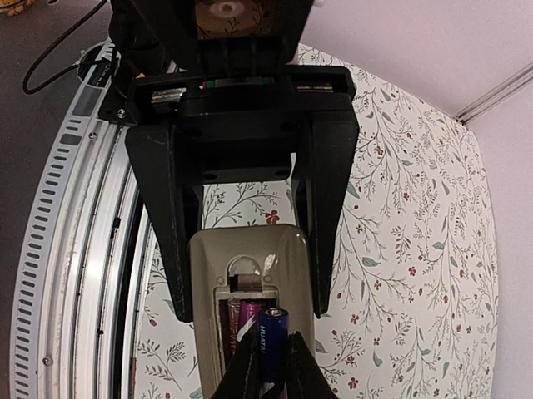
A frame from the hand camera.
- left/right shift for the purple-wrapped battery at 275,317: right 0.1 centimeters
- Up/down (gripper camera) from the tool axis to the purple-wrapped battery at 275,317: up
